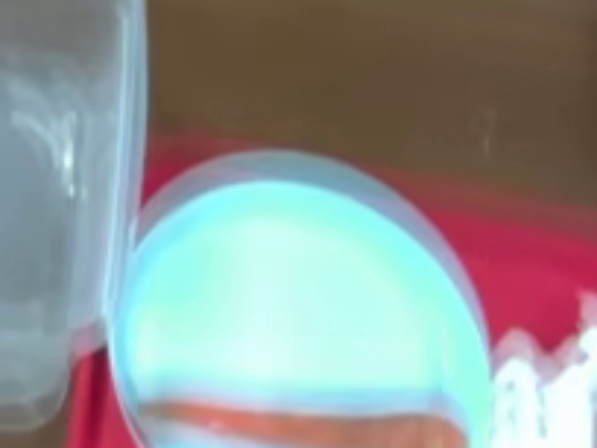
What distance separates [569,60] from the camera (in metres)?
0.64

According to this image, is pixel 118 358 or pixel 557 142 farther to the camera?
pixel 557 142

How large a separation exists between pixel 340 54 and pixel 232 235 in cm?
15.0

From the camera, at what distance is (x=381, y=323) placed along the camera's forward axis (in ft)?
1.61

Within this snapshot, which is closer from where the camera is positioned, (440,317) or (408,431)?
(408,431)

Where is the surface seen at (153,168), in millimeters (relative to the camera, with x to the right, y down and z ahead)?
(-75, -29, 487)

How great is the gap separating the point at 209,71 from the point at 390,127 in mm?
107

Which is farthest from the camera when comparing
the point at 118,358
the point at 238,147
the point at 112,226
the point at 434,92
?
the point at 434,92

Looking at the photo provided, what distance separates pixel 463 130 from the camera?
58.0 cm

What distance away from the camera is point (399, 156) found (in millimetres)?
555

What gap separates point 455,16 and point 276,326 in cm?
25.4

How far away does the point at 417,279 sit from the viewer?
0.50 meters

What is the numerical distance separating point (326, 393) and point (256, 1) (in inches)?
9.53

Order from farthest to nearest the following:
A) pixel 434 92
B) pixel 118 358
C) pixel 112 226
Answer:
pixel 434 92 → pixel 118 358 → pixel 112 226

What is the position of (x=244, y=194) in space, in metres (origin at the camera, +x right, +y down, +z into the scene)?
(-0.028, -0.015, 0.486)

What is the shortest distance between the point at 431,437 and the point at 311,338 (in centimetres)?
7.5

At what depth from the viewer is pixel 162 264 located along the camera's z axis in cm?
46.1

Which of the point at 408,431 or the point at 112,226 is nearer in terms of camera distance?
the point at 112,226

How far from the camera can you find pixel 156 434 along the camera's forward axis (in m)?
0.41

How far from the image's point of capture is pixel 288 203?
1.622 ft

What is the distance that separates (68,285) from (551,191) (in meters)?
0.28

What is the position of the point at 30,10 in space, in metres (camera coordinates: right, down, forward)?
(-0.123, -0.100, 0.431)

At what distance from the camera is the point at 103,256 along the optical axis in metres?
0.36
